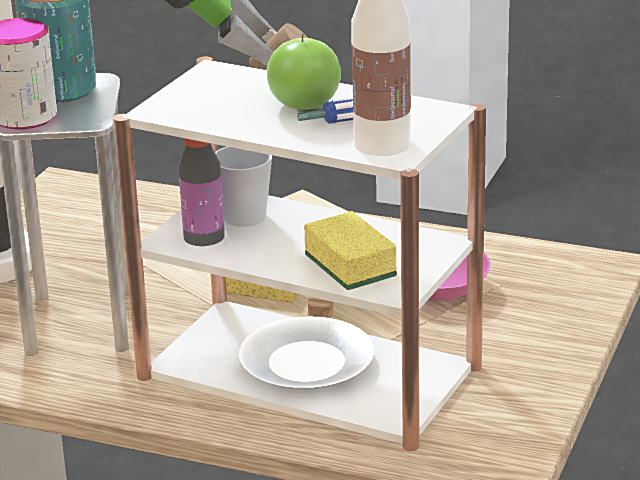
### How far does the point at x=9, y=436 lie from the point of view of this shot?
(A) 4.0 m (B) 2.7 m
B

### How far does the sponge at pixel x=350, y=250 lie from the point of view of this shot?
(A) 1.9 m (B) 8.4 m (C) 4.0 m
A

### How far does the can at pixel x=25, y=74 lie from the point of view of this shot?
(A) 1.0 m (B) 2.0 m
B

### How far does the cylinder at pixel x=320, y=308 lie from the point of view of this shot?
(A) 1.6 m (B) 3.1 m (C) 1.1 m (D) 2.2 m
D

